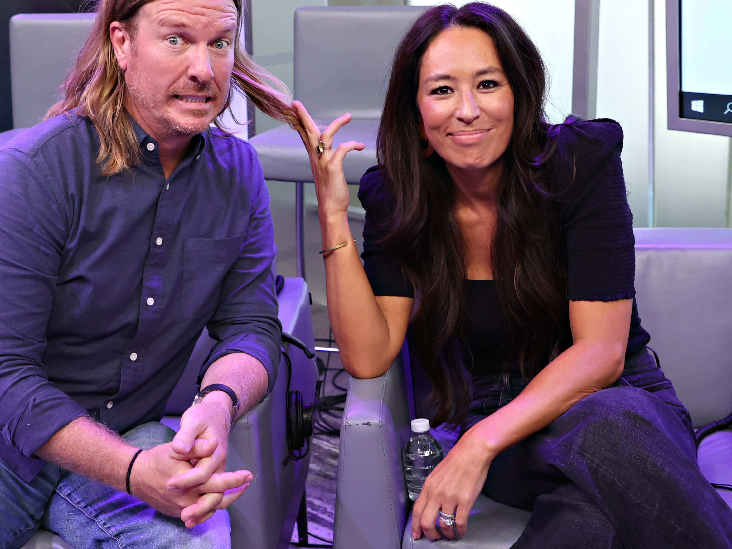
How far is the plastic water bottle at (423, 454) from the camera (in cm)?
170.7
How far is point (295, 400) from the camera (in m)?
1.838
